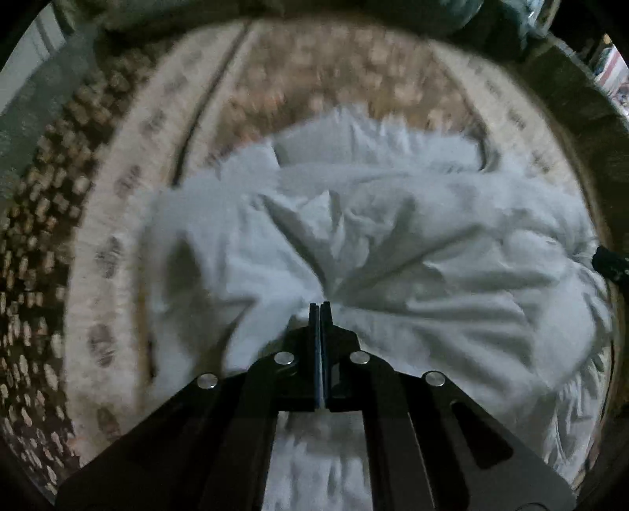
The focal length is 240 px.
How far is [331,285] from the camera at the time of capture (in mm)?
155

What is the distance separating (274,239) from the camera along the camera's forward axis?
16.6cm

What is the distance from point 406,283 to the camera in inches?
5.65

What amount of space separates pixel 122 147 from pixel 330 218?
371 millimetres

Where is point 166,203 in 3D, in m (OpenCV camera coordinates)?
(-0.135, -0.044, 0.189)

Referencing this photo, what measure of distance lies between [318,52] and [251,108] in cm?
21.0

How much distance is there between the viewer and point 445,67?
365 mm

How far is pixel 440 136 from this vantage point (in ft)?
0.79

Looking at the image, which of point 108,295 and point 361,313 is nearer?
point 361,313

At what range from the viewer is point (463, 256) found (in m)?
0.14

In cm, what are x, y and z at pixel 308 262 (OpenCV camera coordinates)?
(-0.4, 0.7, 16.4)

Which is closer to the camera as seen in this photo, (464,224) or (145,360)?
(464,224)

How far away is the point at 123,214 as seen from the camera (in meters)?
0.23

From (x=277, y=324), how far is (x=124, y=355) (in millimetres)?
190

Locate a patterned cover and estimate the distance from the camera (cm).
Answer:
(118, 220), 22.8 cm

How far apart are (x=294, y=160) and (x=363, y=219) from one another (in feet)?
0.32

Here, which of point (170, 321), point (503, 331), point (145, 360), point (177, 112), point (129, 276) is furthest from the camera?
point (177, 112)

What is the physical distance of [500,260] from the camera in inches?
5.08
